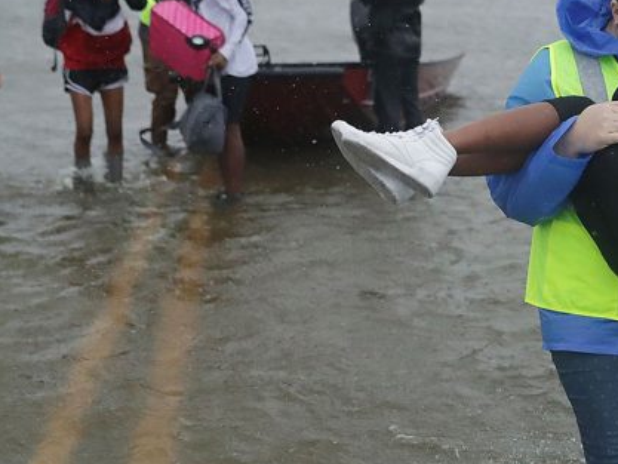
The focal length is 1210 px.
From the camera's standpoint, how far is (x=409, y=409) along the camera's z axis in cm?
509

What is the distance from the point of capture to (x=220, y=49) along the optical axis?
338 inches

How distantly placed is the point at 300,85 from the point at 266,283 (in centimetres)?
390

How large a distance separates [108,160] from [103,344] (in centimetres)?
402

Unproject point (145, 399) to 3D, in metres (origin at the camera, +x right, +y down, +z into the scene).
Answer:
(-0.69, 0.71, 5.27)

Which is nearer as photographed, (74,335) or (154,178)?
(74,335)

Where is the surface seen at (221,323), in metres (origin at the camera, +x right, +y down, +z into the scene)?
(-0.44, 0.47, 6.28)

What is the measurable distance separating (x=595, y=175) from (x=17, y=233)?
6.07m

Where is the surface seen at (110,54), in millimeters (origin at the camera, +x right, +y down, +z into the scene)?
(-1467, -1327, 9372)

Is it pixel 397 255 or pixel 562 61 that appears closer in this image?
pixel 562 61

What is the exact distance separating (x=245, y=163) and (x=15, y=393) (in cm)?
554

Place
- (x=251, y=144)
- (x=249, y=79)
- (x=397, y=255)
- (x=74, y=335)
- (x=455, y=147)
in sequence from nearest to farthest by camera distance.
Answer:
(x=455, y=147)
(x=74, y=335)
(x=397, y=255)
(x=249, y=79)
(x=251, y=144)

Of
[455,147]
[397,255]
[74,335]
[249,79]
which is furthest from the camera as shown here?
[249,79]

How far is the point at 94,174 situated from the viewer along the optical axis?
1015 centimetres

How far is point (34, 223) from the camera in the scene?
8.54 meters

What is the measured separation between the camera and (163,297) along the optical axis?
22.3ft

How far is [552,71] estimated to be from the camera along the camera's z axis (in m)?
2.90

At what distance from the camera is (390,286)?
22.7 ft

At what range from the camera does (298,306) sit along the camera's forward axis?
258 inches

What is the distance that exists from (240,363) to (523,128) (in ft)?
10.4

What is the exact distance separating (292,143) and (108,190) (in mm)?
2145

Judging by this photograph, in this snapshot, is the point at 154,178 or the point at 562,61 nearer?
the point at 562,61

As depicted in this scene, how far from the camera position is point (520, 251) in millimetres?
7766
